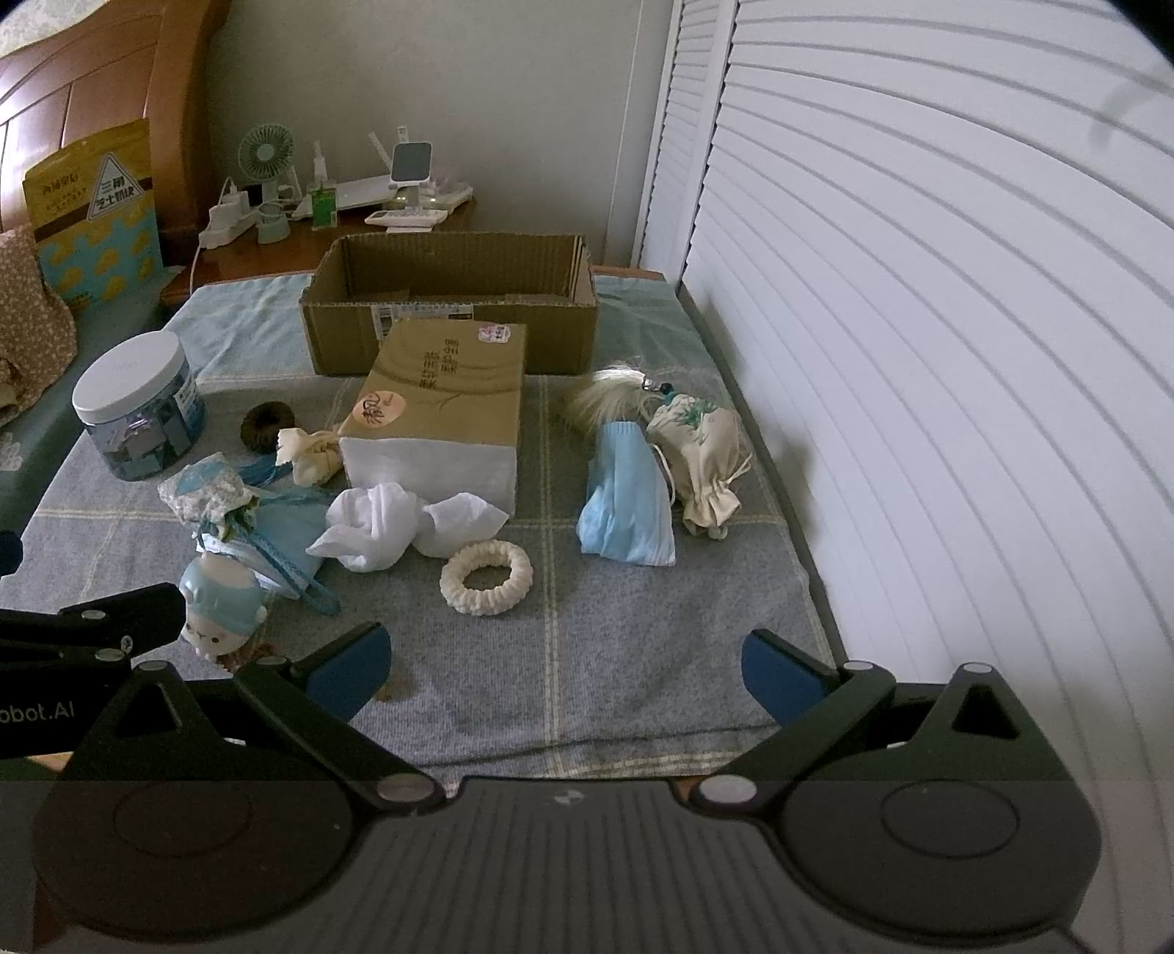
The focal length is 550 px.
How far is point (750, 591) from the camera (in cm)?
29.6
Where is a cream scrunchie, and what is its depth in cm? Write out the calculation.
Position in the image: (503, 597)
Endpoints: (441, 593), (531, 563)
Size in the image = sqrt((531 - 441)^2 + (593 - 563)^2) = 95 px
True size ≈ 4.8 cm
Distance = focal length * true size / size in the image = 550 * 4.8 / 95 = 27.8 cm
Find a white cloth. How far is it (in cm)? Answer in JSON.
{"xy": [373, 525], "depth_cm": 26.1}
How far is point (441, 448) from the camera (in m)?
0.273
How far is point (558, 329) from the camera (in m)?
0.389
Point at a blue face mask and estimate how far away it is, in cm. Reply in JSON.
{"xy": [625, 521], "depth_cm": 28.4}
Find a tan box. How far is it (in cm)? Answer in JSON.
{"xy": [434, 422], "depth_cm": 27.8}
